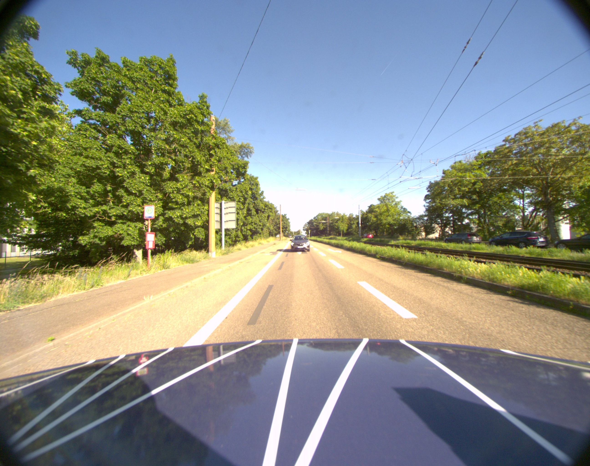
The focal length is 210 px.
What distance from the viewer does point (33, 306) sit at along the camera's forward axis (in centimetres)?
504

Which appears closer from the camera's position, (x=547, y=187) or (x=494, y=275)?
(x=494, y=275)

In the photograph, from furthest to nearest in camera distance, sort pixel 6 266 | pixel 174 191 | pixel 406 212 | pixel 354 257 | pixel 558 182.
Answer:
pixel 406 212, pixel 6 266, pixel 558 182, pixel 354 257, pixel 174 191

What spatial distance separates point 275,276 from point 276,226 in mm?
68687

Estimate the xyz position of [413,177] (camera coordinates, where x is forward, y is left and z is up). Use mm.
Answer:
(16155, -9177, 4482)

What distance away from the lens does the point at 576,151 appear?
2215cm

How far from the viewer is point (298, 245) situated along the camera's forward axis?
788 inches

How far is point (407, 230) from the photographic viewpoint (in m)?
52.6

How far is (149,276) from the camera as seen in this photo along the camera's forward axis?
8.97 metres

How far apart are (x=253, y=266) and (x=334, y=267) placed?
15.0ft

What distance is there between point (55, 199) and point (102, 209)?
188 centimetres

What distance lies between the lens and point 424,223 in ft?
144

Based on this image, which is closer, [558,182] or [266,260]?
[266,260]

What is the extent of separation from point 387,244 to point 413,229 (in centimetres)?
2995

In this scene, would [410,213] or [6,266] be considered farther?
[410,213]

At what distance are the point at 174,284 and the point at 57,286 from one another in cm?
289

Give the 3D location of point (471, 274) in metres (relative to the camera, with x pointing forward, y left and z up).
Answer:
(6.11, -5.16, -1.15)

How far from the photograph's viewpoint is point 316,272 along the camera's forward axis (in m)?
9.10

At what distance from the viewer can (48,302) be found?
5450 millimetres

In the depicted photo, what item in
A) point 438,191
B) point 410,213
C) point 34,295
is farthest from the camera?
point 410,213

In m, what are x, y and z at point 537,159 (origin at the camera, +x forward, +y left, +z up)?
(20.69, -24.11, 7.57)

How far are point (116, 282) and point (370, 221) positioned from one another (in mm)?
72187

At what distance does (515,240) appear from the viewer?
19.2m
